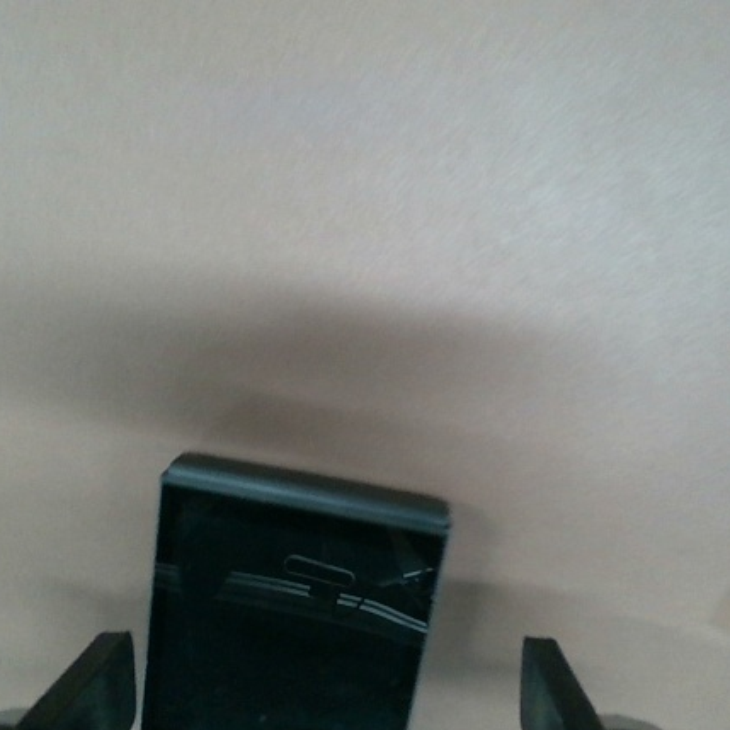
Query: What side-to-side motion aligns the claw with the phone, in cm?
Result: For the phone: 0.9 centimeters left.
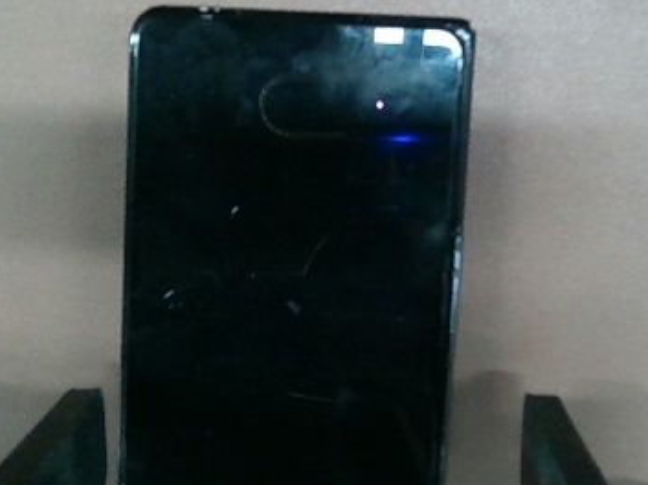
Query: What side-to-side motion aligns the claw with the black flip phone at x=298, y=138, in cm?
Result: For the black flip phone: 0.2 centimeters left.
